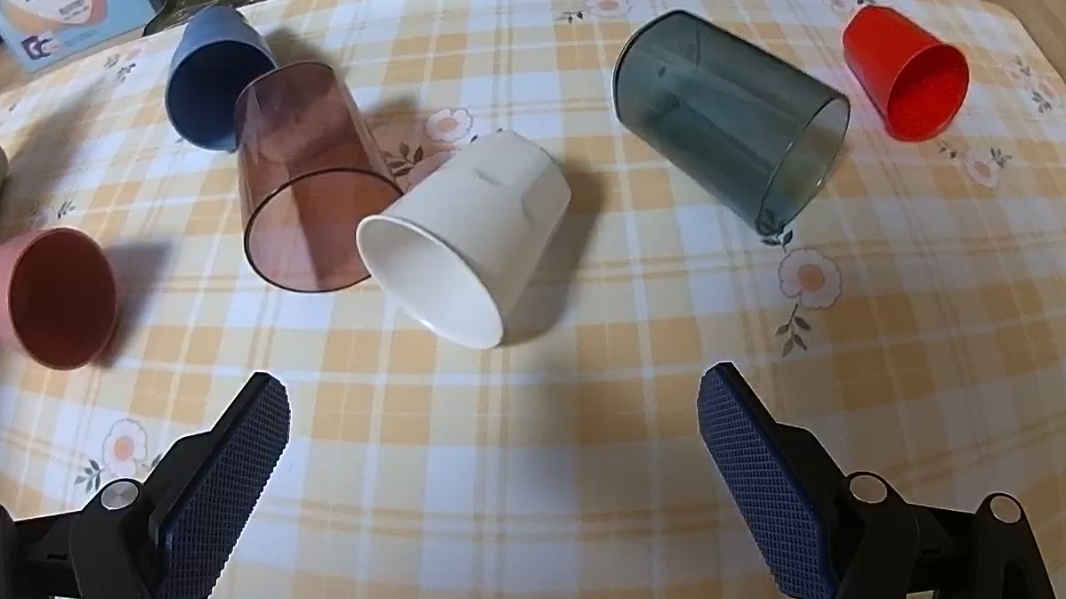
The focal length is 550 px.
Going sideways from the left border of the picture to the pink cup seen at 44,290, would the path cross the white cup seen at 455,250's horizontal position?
no
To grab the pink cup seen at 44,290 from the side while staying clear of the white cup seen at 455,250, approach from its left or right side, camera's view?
left
